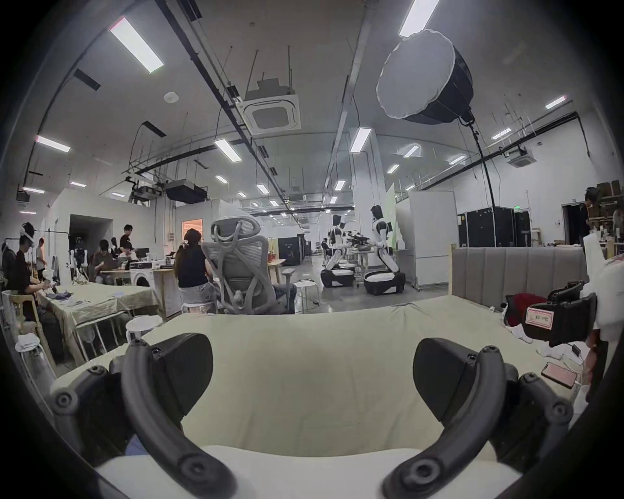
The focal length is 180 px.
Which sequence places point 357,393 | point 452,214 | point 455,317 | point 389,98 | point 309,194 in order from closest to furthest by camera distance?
point 357,393
point 455,317
point 389,98
point 452,214
point 309,194

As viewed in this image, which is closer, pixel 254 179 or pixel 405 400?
pixel 405 400

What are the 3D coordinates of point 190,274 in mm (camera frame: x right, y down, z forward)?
(-1092, 220, 1418)

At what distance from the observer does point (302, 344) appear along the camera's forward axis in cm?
74.2

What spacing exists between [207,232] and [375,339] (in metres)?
6.876

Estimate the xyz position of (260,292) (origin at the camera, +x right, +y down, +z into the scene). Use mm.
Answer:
(-384, 315, 1304)

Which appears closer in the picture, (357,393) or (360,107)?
(357,393)

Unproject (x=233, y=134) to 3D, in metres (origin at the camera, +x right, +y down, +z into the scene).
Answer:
(-2.234, -3.273, 4.285)

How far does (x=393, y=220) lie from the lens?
352.7cm

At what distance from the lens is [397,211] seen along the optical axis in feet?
12.098

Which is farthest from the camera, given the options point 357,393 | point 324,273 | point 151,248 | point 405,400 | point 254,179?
point 254,179

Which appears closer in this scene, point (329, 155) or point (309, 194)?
point (329, 155)

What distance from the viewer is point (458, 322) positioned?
692 mm

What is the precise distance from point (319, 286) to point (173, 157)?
5294 millimetres

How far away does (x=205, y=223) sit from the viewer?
6119 mm

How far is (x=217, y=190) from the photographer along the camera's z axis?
22.898 ft

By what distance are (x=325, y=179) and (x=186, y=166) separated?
595.8cm

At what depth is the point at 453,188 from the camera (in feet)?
20.197

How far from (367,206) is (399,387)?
6023 millimetres

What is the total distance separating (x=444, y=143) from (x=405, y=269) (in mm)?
6551

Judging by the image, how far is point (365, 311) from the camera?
1090 mm

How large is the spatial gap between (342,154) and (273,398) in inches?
294.28

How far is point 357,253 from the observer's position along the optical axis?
3.799 m
